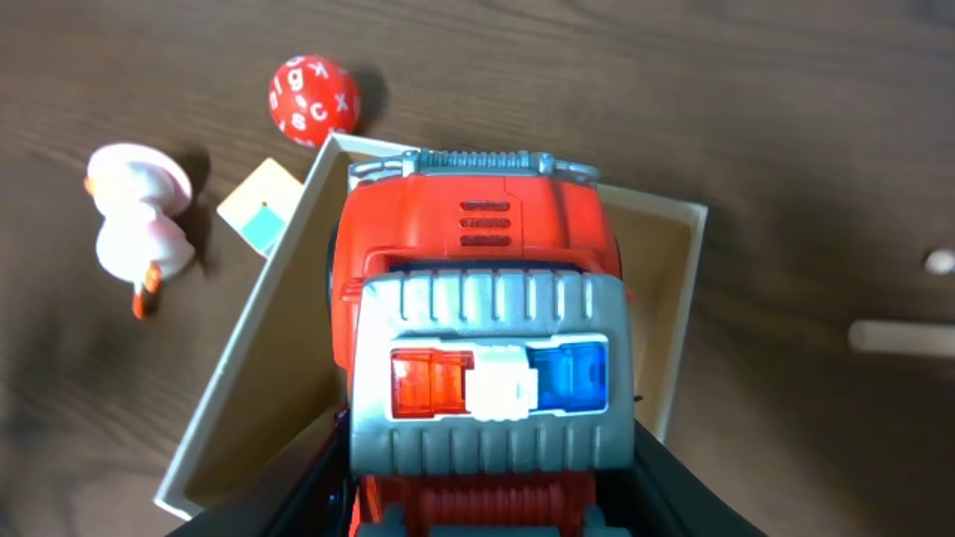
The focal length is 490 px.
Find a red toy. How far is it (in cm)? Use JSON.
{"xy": [314, 90], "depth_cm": 32.1}
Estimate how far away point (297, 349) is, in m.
0.254
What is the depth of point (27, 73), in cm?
47.2
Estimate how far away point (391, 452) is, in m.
0.071
